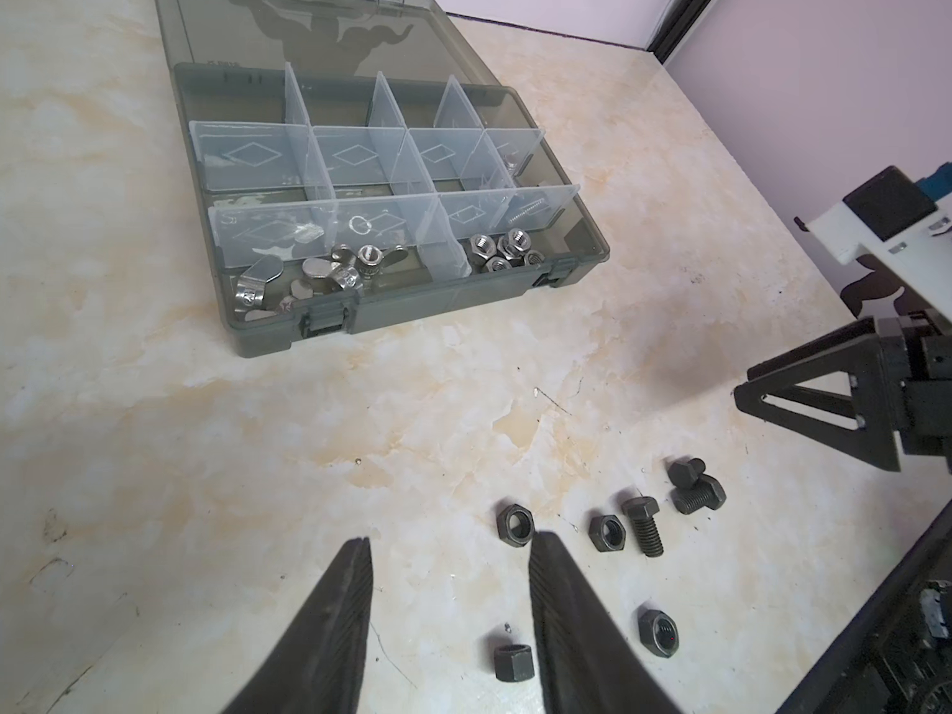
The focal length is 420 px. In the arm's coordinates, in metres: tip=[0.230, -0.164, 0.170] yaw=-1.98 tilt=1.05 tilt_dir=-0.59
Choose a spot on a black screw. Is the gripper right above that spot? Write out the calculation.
Black screw: at (642, 508)
Going straight down, the gripper lands at: (348, 587)
Gap right in the image: about 0.191 m
Gap up in the image: about 0.044 m
Image right, in the arm's axes = (cos(yaw), sin(yaw)) = (cos(-1.98), sin(-1.98)) = (-0.398, -0.917)
Image up, in the arm's axes = (-sin(yaw), cos(yaw)) = (0.917, -0.398)
Move = gap right * image right + gap up * image up = 0.191 * (-0.398, -0.917) + 0.044 * (0.917, -0.398) = (-0.036, -0.193) m
Goal = tip + move = (0.230, -0.164) + (-0.036, -0.193) = (0.194, -0.357) m
Length of the move = sqrt((-0.036)^2 + (-0.193)^2) = 0.196 m
Lined up (within 0.02 m)? 0.196 >= 0.02, so no
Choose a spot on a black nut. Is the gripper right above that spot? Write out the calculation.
Black nut: at (513, 521)
Going straight down, the gripper lands at: (348, 587)
Gap right in the image: about 0.101 m
Gap up in the image: about 0.034 m
Image right, in the arm's axes = (cos(yaw), sin(yaw)) = (cos(-1.98), sin(-1.98)) = (-0.398, -0.917)
Image up, in the arm's axes = (-sin(yaw), cos(yaw)) = (0.917, -0.398)
Move = gap right * image right + gap up * image up = 0.101 * (-0.398, -0.917) + 0.034 * (0.917, -0.398) = (-0.009, -0.106) m
Goal = tip + move = (0.230, -0.164) + (-0.009, -0.106) = (0.221, -0.270) m
Length of the move = sqrt((-0.009)^2 + (-0.106)^2) = 0.106 m
Lined up (within 0.02 m)? 0.106 >= 0.02, so no
